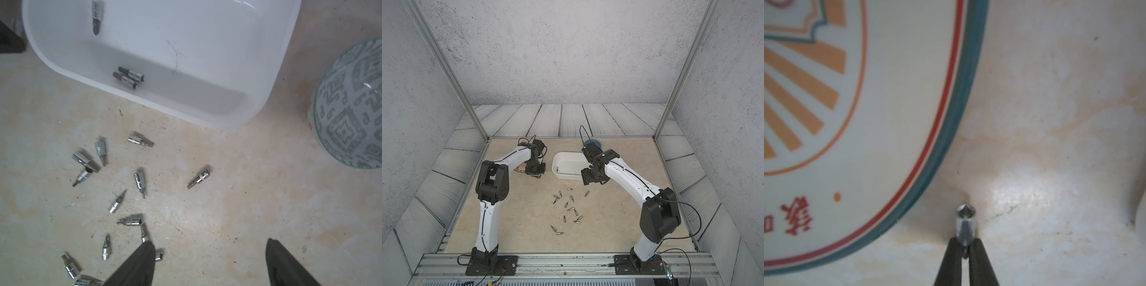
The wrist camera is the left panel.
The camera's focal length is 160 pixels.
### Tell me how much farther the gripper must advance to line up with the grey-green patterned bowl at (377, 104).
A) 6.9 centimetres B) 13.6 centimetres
B

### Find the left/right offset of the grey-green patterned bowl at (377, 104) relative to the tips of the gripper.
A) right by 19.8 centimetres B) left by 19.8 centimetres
A

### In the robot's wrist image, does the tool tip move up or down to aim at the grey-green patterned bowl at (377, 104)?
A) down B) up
B

